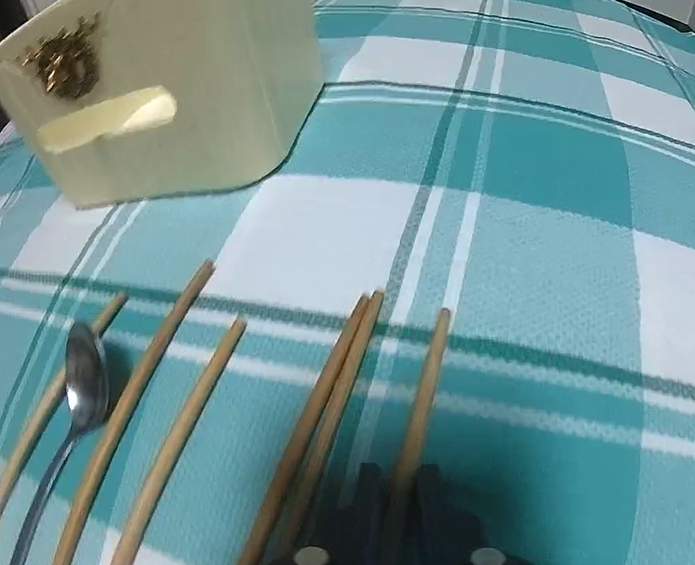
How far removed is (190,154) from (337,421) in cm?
13.9

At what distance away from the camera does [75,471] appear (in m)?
0.13

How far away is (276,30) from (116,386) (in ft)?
0.56

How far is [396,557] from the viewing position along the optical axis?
0.10 m

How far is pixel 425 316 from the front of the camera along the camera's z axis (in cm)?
14.7

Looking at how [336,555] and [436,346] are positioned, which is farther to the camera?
[436,346]

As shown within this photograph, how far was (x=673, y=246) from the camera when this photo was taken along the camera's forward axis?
151 millimetres

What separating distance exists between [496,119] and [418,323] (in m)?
0.14

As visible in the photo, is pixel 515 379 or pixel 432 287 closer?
pixel 515 379

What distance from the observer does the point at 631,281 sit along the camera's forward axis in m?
0.14

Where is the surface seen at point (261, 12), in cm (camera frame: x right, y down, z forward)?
(-4.0, -11.9, 15.4)

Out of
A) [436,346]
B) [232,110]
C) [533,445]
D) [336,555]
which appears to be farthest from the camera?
[232,110]

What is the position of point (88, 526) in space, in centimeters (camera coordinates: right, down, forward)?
(-10.2, 8.4, 11.8)

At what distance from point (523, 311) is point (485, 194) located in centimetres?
6.1

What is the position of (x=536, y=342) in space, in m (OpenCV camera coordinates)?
(0.066, 0.019, 0.135)

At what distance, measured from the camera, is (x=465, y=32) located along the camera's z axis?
0.960 feet

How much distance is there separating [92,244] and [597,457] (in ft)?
0.83

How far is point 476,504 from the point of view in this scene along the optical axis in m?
0.11

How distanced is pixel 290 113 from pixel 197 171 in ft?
0.18

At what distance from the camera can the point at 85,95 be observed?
0.15 m

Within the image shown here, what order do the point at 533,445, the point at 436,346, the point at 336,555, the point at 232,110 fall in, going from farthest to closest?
the point at 232,110 → the point at 436,346 → the point at 533,445 → the point at 336,555

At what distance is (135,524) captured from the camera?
0.12 meters

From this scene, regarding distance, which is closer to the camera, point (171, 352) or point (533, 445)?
point (533, 445)
